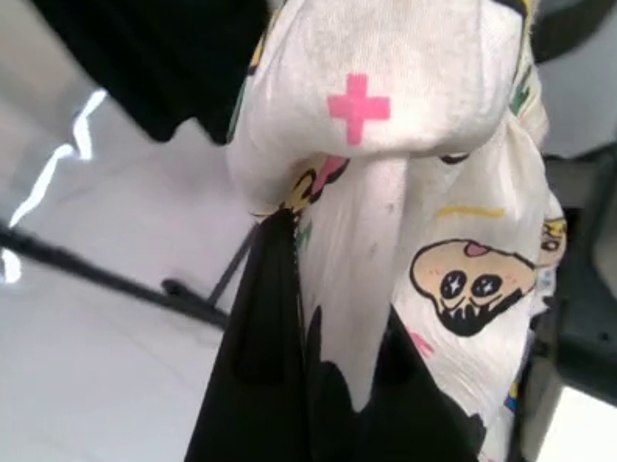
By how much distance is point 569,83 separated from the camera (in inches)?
41.87

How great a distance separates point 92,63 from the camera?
660mm

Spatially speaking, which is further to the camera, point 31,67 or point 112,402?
point 31,67

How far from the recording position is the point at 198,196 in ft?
4.10

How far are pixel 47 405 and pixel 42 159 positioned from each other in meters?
0.70

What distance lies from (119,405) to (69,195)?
0.62 meters

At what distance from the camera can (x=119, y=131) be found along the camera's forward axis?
4.620 feet

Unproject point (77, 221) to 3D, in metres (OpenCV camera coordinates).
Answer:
(-0.636, -0.026, 1.333)

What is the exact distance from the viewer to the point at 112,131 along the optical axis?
1.41 meters

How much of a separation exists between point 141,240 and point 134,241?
0.067 feet

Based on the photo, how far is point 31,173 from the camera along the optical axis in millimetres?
1402

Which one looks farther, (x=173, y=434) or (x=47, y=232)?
(x=47, y=232)

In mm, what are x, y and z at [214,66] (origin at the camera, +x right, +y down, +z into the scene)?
(-122, -213, 647)

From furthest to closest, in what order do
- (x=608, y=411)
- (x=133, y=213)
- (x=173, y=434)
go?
(x=133, y=213) → (x=173, y=434) → (x=608, y=411)

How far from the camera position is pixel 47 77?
136.8 cm

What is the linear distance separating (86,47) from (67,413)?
892 mm

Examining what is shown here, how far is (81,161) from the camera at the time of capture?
1.41 metres

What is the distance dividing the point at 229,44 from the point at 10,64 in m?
0.98

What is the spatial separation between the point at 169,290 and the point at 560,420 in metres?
0.95

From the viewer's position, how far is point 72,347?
3.935 ft

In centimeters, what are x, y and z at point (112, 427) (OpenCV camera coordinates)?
(-44.3, 44.7, 109.7)

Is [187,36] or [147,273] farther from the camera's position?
[147,273]

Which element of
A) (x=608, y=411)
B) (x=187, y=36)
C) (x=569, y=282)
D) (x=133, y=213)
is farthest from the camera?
(x=133, y=213)
